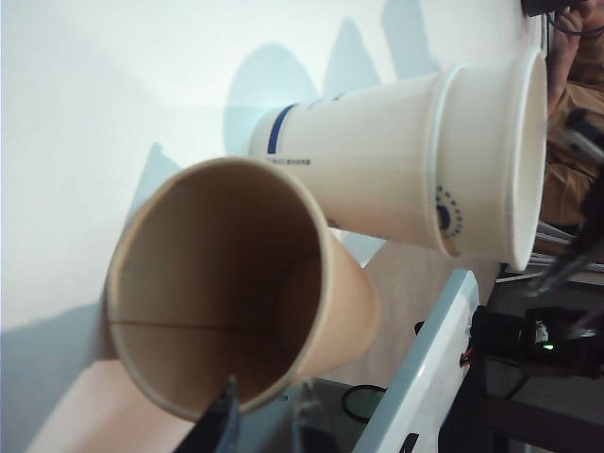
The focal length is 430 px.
Prompt: Would you say the brown cup near (226, 293) lies more than 40 centimeters from where the camera is?
a. No
b. Yes
Response: a

Prompt: Does pixel (456, 335) fall at a range of less than 20 centimeters from the camera?
a. Yes
b. No
Response: b

Prompt: What depth would a depth sensor at the camera report for pixel (496, 28)?
a. 56 centimeters
b. 86 centimeters
Response: a

Prompt: Please identify which of pixel (489, 177) and pixel (188, 265) is nearest the camera.
a. pixel (489, 177)
b. pixel (188, 265)
Response: a

